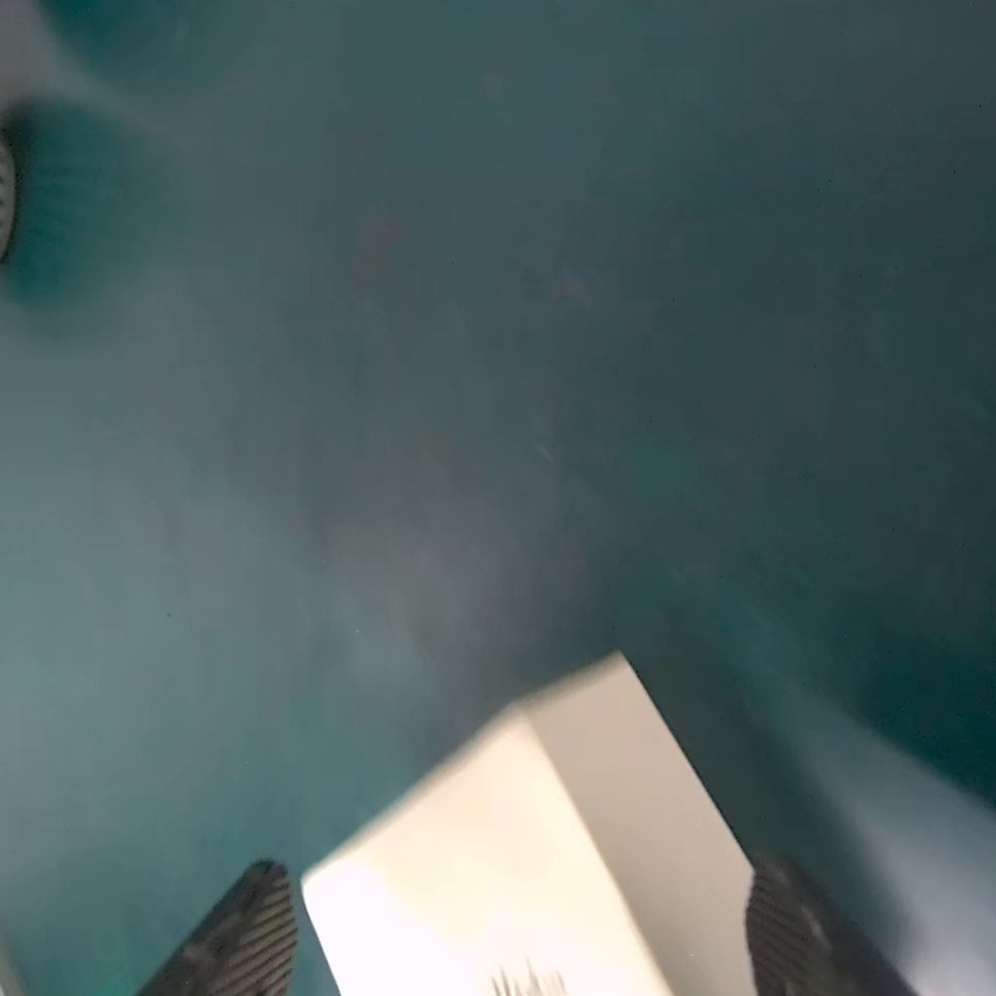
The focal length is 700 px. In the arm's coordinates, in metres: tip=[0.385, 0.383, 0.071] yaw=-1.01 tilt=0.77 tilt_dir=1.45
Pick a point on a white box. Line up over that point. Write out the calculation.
White box: pixel (524, 916)
Where the gripper would land: (552, 870)
Gap right in the picture ~ -0.005 m
Gap up in the picture ~ -0.008 m
Picture right, in the arm's axes = (cos(yaw), sin(yaw)) = (cos(-1.01), sin(-1.01)) = (0.532, -0.847)
Picture up, in the arm's axes = (-sin(yaw), cos(yaw)) = (0.847, 0.532)
Move = gap right * picture right + gap up * picture up = -0.005 * (0.532, -0.847) + (-0.008) * (0.847, 0.532) = (-0.009, 0.000) m
New position = tip + move = (0.385, 0.383) + (-0.009, 0.000) = (0.376, 0.383) m
Distance to move = sqrt((-0.009)**2 + 0.000**2) = 0.009 m
Already lined up (within 0.02 m)? 0.009 < 0.02, so yes
